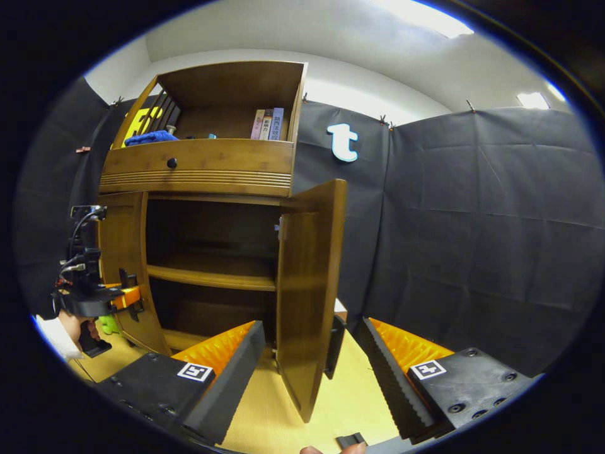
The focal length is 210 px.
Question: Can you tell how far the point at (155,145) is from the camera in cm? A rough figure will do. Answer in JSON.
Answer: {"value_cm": 37}

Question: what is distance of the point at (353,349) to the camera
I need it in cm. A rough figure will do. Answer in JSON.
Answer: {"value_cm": 65}

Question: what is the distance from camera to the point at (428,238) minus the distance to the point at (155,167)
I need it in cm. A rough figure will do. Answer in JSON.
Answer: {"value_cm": 47}

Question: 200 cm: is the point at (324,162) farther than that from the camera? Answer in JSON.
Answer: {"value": false}

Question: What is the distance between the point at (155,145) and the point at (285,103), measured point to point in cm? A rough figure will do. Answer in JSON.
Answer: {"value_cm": 62}

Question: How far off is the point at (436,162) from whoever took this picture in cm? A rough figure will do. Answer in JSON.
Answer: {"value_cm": 84}

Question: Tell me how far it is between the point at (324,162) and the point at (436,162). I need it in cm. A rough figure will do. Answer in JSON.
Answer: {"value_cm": 62}

